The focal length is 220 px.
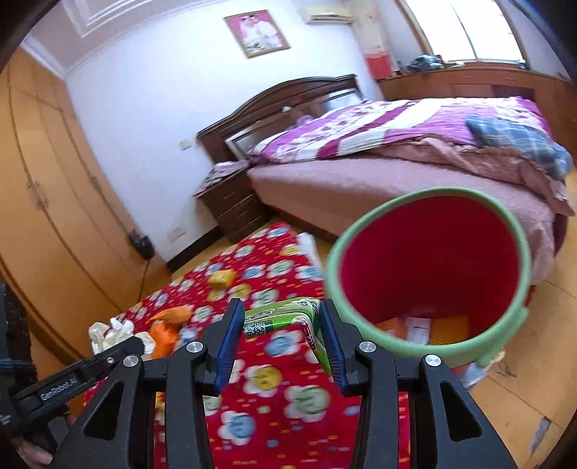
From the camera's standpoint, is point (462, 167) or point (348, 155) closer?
point (462, 167)

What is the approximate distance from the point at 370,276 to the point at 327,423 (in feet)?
0.744

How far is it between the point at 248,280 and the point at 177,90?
6.862ft

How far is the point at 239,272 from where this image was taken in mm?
377

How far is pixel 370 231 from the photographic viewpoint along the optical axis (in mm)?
299

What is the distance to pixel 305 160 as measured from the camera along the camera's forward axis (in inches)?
48.62

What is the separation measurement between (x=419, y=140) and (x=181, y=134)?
1.868 metres

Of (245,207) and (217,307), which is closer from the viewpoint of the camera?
(217,307)

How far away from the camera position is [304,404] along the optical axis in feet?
0.510

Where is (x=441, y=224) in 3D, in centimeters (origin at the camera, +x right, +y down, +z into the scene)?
(23.2, -3.2, 26.6)

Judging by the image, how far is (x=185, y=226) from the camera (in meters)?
1.943

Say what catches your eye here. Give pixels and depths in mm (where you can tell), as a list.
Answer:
- green drink carton (285, 318)
- paper wad (112, 334): 145 mm

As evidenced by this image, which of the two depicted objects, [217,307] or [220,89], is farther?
[220,89]

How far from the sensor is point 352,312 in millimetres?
185

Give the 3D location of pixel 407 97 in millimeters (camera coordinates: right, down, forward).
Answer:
(1659, -2001, 2135)

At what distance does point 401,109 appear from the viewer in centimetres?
132.2

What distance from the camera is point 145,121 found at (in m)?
1.471

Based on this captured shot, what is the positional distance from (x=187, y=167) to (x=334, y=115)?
144.5cm
